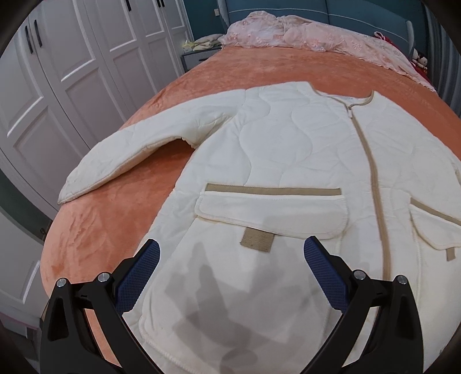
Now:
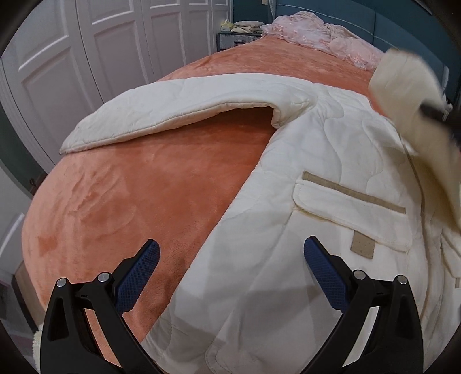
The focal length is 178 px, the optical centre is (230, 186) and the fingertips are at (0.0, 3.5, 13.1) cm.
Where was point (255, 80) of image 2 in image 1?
[186, 109]
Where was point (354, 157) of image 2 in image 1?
[269, 154]
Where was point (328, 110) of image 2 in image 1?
[247, 115]
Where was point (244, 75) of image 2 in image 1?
[181, 106]
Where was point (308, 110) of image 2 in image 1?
[225, 122]
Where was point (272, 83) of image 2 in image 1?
[198, 108]
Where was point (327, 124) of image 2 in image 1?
[244, 130]
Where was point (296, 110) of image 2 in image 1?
[209, 129]
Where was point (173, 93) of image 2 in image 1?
[126, 140]
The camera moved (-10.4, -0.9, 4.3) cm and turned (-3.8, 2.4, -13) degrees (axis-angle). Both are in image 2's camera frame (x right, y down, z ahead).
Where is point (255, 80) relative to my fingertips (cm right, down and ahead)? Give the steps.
Same point in image 1: (186, 109)
Lens distortion: too large to triangulate
Depth ≈ 24.3 cm
Right of the camera ≈ 3.9 cm
Down from the camera ≈ -16.8 cm
From the fingertips = (right, down, depth) - fingertips = (3.9, -16.8, 24.3) - (0.0, 3.5, 13.1) = (3.9, -20.3, 11.2) cm
Between the fingers? no
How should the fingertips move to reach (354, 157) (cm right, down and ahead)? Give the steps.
Same point in image 1: (269, 154)
Lens distortion: too large to triangulate
Depth ≈ 18.0 cm
Right of the camera ≈ 15.4 cm
Down from the camera ≈ -3.6 cm
From the fingertips = (right, down, depth) - fingertips = (15.4, -3.6, 18.0) - (0.0, 3.5, 13.1) = (15.4, -7.1, 4.9) cm
Between the fingers? no
